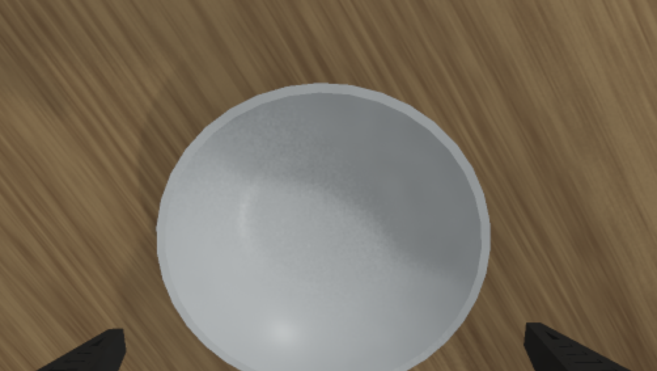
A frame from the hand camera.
Question: Need depth of the bowl at (323, 236) from the camera. In m, please.
Answer: ~0.232 m

Question: Along the viewing direction, how far away is the point at (245, 192)? In m, please.
Answer: ~0.225 m

Question: Determine whether the point at (463, 121) is positioned at a distance of less than 0.5 m from the camera. Write 1 for yes and 0 for no.
Answer: 1

Question: Depth estimate for the point at (503, 138), please. In m, please.
Answer: ~0.224 m

Question: What's the distance to the point at (394, 127) from the camera position? In m, please.
Answer: ~0.205 m

